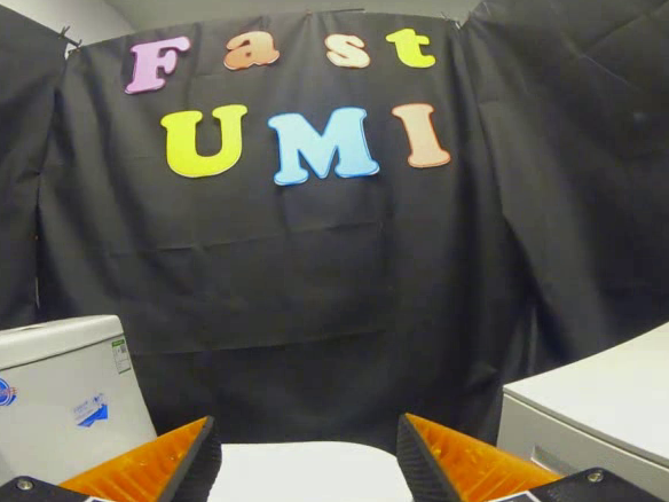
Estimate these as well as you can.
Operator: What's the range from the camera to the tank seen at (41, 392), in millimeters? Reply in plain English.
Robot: Measured from the camera, the tank seen at (41, 392) is 350mm away.
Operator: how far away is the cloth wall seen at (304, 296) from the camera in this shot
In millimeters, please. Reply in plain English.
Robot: Measured from the camera, the cloth wall seen at (304, 296) is 1159mm away.
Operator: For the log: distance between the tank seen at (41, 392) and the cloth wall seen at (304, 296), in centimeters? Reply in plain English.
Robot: A string stretched from the tank seen at (41, 392) to the cloth wall seen at (304, 296) would measure 86.2cm.
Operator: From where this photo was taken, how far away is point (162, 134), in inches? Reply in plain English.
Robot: Along the camera's viewing axis, point (162, 134) is 48.7in out.
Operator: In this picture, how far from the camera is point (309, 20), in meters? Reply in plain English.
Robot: Along the camera's viewing axis, point (309, 20) is 1.413m out.
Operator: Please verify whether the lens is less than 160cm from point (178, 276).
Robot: Yep
